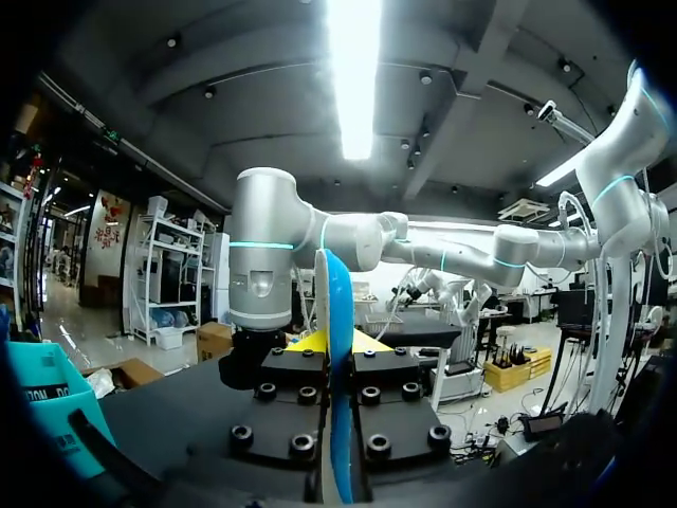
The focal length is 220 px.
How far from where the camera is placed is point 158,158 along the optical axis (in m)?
2.37

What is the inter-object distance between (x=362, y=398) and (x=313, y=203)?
198.93 inches

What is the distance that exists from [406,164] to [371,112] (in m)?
2.54

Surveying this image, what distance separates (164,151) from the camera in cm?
239.7

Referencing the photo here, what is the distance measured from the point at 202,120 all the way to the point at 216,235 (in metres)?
2.19

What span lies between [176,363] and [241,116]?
3.45m

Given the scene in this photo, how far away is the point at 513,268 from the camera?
472mm

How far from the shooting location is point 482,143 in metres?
2.97

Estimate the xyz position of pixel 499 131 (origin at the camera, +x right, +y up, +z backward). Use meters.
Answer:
(2.562, 1.876, -2.554)

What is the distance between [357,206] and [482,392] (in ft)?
13.93

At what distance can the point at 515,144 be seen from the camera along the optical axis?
2691 mm

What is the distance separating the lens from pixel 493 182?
409.3 cm

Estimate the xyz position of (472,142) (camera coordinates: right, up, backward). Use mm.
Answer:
(2239, 1802, -3015)

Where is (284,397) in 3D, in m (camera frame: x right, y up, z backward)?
(-0.020, -0.052, -0.064)

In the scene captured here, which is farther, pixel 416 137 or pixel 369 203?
pixel 369 203

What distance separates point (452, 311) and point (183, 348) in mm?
3369

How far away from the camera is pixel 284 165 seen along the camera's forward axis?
13.741 feet

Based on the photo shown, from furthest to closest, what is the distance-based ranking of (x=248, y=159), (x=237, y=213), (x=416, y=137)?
(x=248, y=159), (x=416, y=137), (x=237, y=213)

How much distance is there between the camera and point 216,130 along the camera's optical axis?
2929 mm

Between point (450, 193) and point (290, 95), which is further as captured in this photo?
point (450, 193)

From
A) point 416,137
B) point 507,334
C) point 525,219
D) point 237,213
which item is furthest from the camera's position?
point 525,219

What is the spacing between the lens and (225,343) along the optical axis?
1.58 metres

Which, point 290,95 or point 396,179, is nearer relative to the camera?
point 290,95
